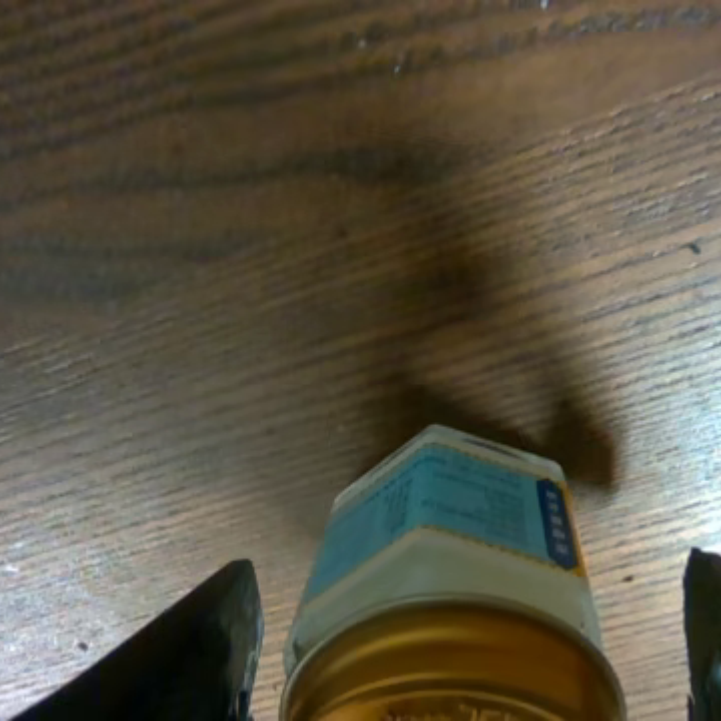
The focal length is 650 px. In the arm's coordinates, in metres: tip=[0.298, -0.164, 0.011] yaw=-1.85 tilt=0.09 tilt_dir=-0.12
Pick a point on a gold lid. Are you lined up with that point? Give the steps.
Gold lid: at (441, 659)
Where the gripper would land: (448, 515)
Error right in the picture ≈ 0.001 m
Error up in the picture ≈ 0.013 m (measured parallel to the ground, though from here the point appears below the landing spot)
Picture right, in the arm's axes = (cos(yaw), sin(yaw)) = (cos(-1.85), sin(-1.85)) = (-0.276, -0.961)
Picture up, in the arm's axes = (-sin(yaw), cos(yaw)) = (0.961, -0.276)
Move = error right × picture right + error up × picture up = 0.001 × (-0.276, -0.961) + 0.013 × (0.961, -0.276) = (0.012, -0.005) m
New position = tip + move = (0.298, -0.164) + (0.012, -0.005) = (0.310, -0.169) m
Distance to move = √(0.012² + (-0.005)²) = 0.013 m
Lined up (within 0.02 m)? 0.013 < 0.02, so yes
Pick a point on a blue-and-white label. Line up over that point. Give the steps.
Blue-and-white label: at (449, 491)
Where the gripper would land: (448, 515)
Error right in the picture ≈ 0.001 m
Error up in the picture ≈ 0.018 m
Picture right, in the arm's axes = (cos(yaw), sin(yaw)) = (cos(-1.85), sin(-1.85)) = (-0.276, -0.961)
Picture up, in the arm's axes = (-sin(yaw), cos(yaw)) = (0.961, -0.276)
Move = error right × picture right + error up × picture up = 0.001 × (-0.276, -0.961) + 0.018 × (0.961, -0.276) = (0.017, -0.006) m
New position = tip + move = (0.298, -0.164) + (0.017, -0.006) = (0.315, -0.170) m
Distance to move = √(0.017² + (-0.006)²) = 0.018 m
Already lined up (within 0.02 m)? 0.018 < 0.02, so yes
